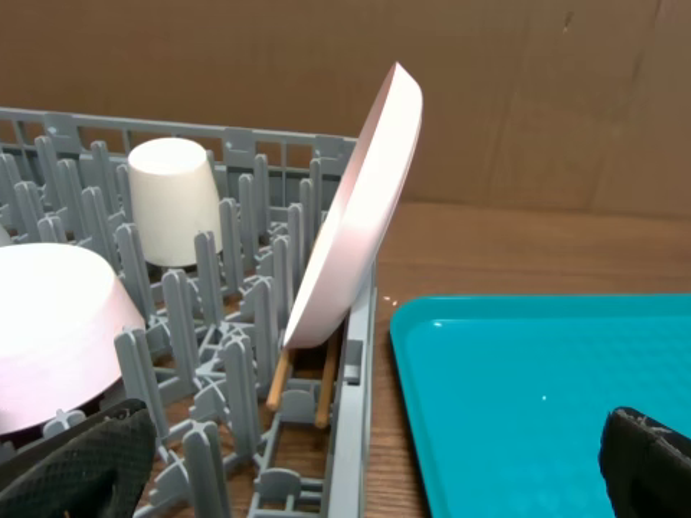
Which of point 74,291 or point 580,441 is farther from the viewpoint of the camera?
point 580,441

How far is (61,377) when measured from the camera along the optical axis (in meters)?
0.234

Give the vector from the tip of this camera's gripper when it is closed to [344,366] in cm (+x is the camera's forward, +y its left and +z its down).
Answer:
(10.8, 0.6, 1.2)

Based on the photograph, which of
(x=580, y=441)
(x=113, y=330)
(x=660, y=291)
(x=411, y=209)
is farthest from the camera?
(x=411, y=209)

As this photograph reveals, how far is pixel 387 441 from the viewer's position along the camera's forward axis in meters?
0.290

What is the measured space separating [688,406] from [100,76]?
2.178 ft

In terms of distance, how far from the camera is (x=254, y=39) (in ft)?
1.731

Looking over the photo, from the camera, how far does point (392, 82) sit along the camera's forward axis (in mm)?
233

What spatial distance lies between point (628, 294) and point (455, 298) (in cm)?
19.1

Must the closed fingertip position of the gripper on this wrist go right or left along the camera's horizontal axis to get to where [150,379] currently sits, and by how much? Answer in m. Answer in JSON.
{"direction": "left", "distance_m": 0.102}

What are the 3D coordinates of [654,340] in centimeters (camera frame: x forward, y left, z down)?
(37.9, -26.5, 7.0)

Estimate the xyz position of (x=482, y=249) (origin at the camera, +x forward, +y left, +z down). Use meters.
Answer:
(0.511, -0.153, -0.010)

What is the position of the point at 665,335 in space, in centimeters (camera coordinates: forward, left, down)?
(38.5, -28.0, 6.7)

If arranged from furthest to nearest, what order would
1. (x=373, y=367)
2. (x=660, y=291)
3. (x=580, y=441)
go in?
(x=660, y=291)
(x=373, y=367)
(x=580, y=441)

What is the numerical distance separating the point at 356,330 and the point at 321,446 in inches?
3.97

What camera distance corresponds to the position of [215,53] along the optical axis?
21.23 inches

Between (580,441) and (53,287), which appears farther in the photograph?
(580,441)

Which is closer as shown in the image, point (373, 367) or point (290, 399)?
point (290, 399)

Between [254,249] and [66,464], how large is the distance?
14.53 inches

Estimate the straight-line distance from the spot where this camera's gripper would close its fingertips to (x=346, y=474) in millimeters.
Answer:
67

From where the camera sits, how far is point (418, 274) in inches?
18.14

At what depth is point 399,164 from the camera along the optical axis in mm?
210

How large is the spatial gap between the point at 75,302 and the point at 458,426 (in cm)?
23.3

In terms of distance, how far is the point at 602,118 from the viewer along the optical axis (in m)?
0.551

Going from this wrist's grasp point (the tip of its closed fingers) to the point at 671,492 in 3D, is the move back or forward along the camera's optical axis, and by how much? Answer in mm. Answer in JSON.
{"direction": "back", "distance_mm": 25}

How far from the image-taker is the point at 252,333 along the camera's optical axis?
0.344 meters

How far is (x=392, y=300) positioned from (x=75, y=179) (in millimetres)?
305
